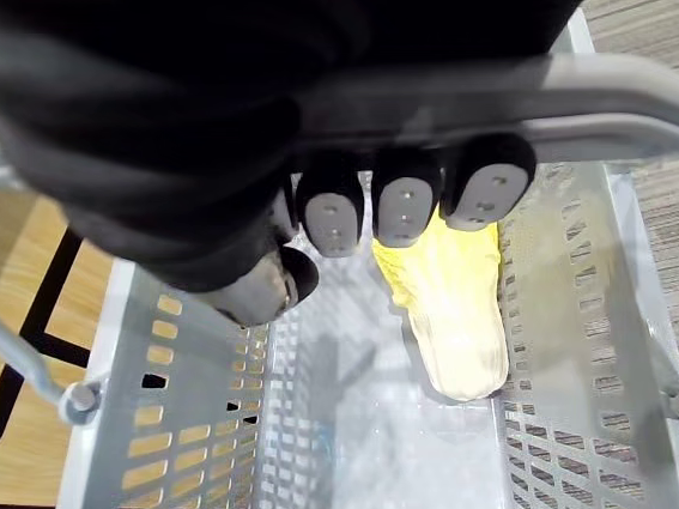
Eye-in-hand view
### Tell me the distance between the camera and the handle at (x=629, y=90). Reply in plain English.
2.4 inches from the camera.

